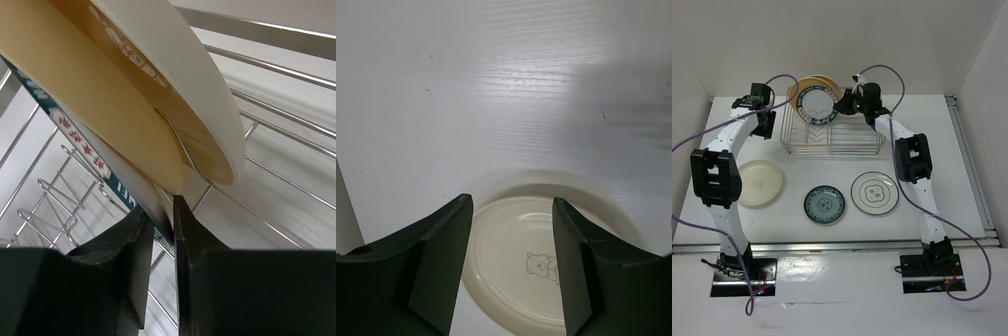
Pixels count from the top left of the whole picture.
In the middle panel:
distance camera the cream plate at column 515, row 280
~13.0 inches
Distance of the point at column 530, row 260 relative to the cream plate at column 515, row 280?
~1.6 inches
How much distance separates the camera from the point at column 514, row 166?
~10.8 inches
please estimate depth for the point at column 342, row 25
~11.3 inches
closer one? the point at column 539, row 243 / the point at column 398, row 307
The point at column 398, row 307
